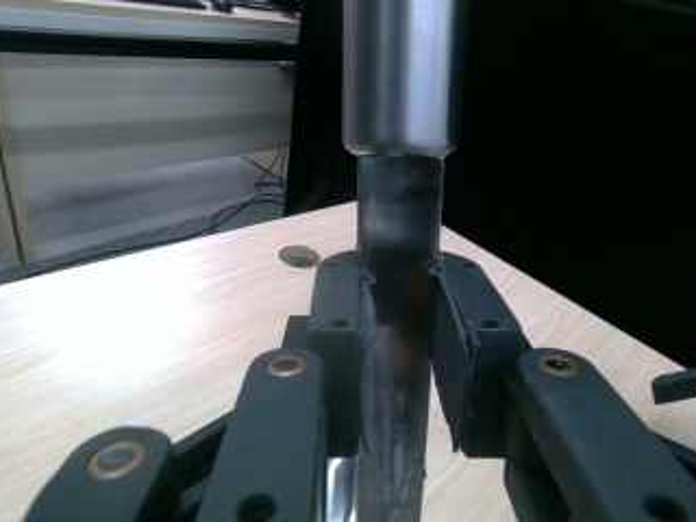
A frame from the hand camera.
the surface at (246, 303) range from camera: 0.47 m.
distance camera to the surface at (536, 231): 1.25 m.
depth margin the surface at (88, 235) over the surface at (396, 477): 1.42 m.
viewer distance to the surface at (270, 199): 1.98 m.
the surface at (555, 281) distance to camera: 1.25 m.
